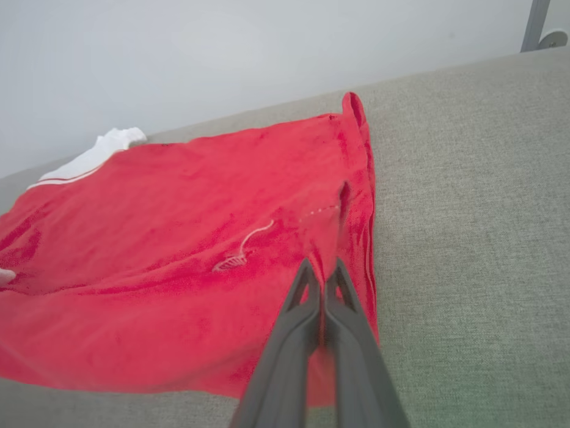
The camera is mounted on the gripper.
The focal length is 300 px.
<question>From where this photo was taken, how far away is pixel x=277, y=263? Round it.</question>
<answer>approximately 20 centimeters</answer>
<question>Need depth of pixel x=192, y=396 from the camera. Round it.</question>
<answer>approximately 18 centimeters</answer>
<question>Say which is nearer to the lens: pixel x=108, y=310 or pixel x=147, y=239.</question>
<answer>pixel x=108, y=310</answer>
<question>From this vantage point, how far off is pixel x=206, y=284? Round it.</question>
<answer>approximately 21 centimeters</answer>
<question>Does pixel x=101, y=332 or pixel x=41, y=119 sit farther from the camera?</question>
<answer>pixel x=41, y=119</answer>
